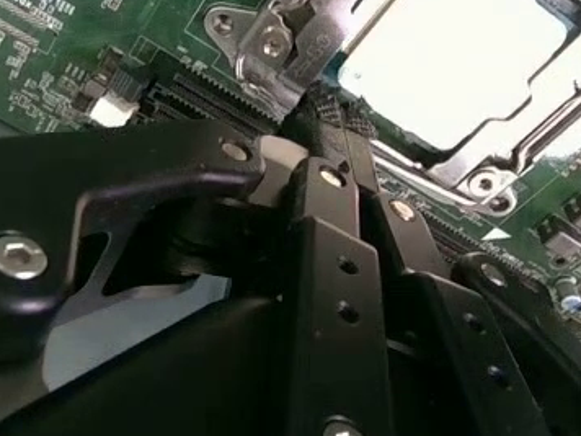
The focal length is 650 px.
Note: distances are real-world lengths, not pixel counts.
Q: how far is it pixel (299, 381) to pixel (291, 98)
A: 0.109 m
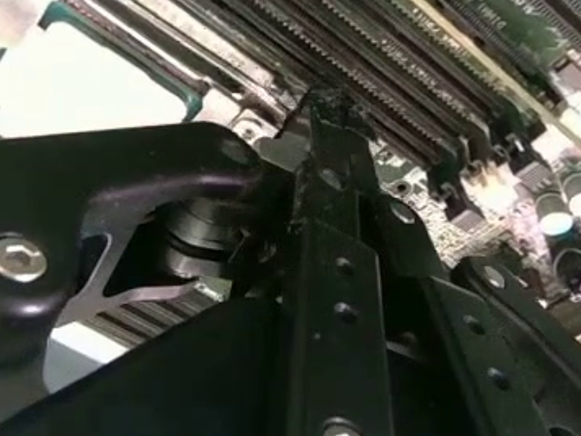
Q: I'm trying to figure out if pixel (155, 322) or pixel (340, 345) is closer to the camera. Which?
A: pixel (340, 345)
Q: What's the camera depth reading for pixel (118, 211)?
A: 0.090 m
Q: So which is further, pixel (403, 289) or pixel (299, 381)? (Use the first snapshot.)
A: pixel (403, 289)
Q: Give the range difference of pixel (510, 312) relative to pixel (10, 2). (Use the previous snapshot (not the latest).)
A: -0.047 m
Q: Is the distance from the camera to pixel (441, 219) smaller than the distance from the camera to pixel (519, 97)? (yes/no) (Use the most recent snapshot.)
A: no
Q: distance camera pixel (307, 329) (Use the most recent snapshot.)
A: 0.077 m
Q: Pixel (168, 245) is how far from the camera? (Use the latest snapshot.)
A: 0.108 m
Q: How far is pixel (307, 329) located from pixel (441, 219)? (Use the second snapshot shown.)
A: 0.115 m
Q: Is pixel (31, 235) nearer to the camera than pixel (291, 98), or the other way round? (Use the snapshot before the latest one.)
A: pixel (31, 235)
